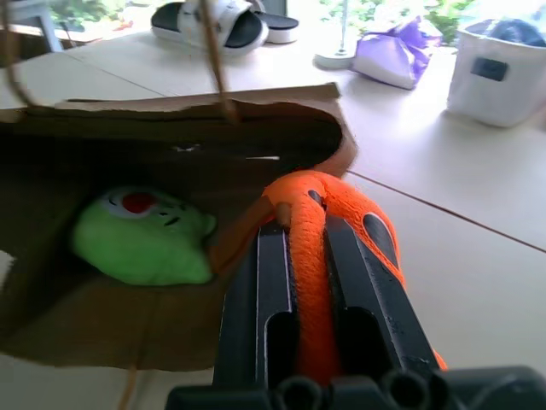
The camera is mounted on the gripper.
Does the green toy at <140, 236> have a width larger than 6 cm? yes
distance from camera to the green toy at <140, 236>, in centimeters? Its depth is about 20.8 cm.
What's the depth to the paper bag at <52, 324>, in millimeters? Roughly 190 mm from the viewpoint.
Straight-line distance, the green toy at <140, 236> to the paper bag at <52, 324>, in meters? Somewhere around 0.068 m.
